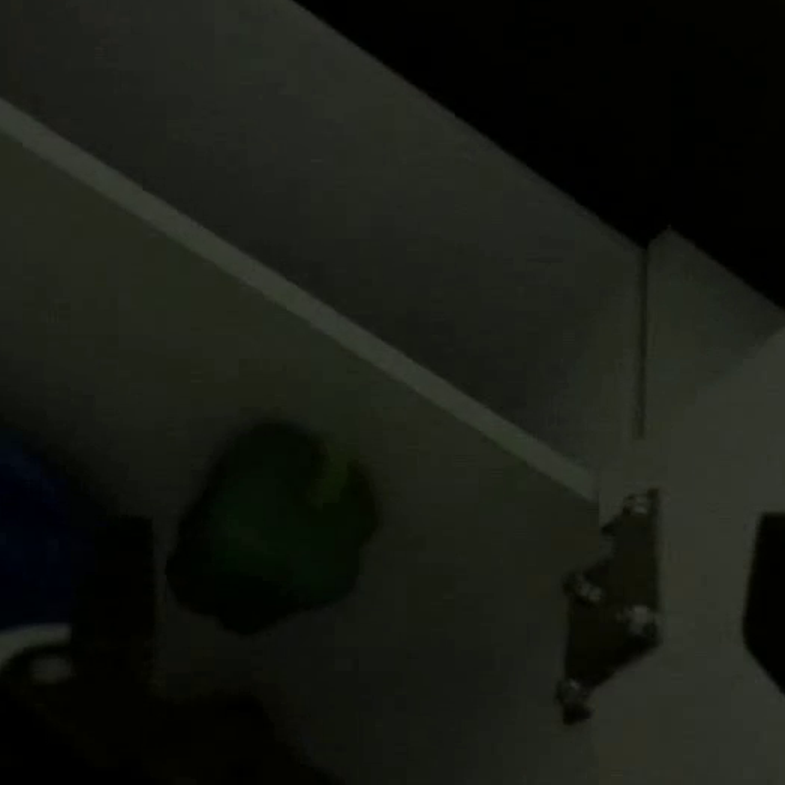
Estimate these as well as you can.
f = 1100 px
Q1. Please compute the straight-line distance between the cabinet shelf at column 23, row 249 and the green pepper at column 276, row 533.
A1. 3.8 in

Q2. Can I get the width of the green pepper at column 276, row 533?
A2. 1.9 in

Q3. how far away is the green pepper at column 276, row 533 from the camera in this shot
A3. 11.2 in

